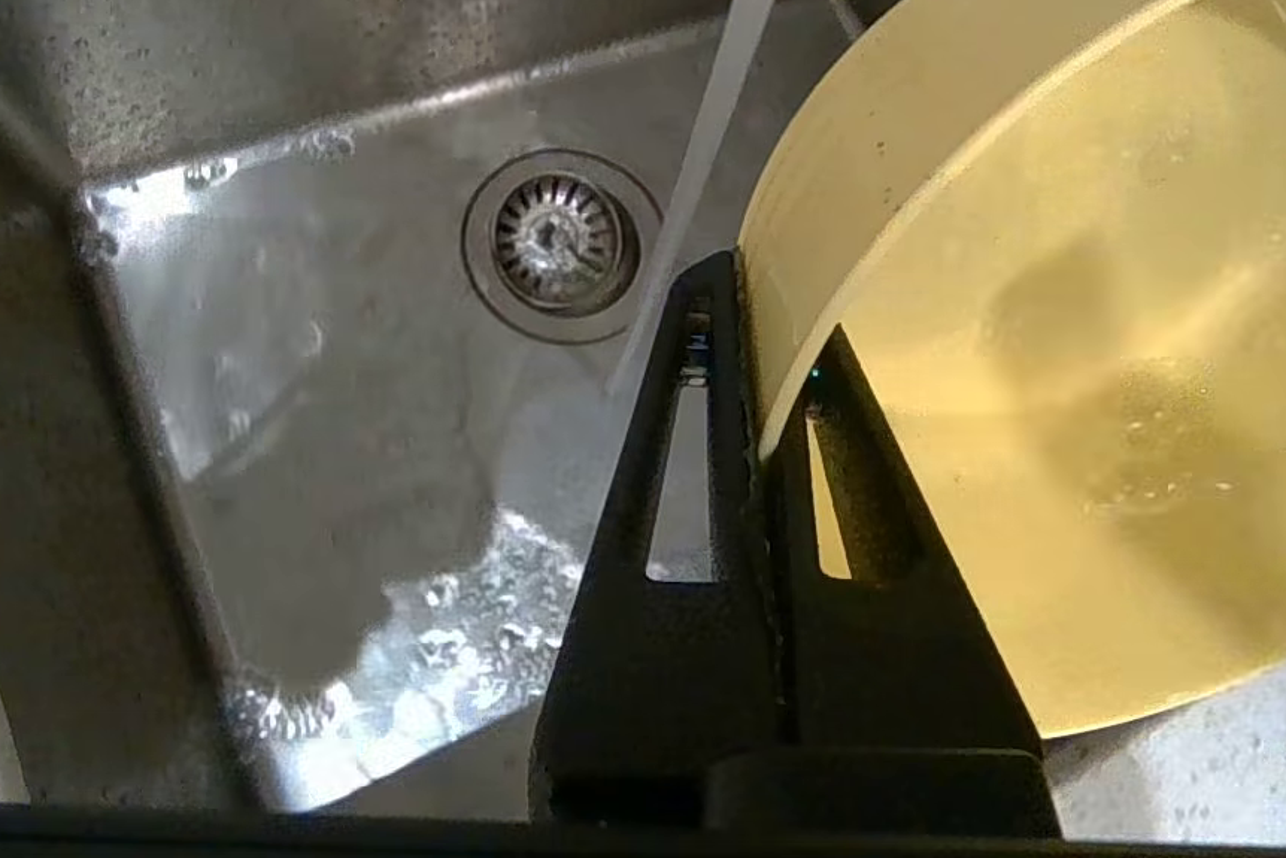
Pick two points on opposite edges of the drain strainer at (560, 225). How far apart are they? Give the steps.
Real size ≈ 11.3 cm
Endpoints: (529, 334), (581, 152)
Apparent size = √((581 − 529)² + (334 − 152)²) = 189 px
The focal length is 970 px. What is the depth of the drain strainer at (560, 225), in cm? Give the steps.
Distance = focal length × real size ÷ apparent size = 970 × 11.3 ÷ 189 = 58.0 cm
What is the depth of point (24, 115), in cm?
43.2
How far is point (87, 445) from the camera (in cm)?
41.3
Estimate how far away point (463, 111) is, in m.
0.561
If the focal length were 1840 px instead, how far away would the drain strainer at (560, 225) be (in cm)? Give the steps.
Distance = focal length × real size ÷ apparent size = 1840 × 11.3 ÷ 189 = 110.0 cm
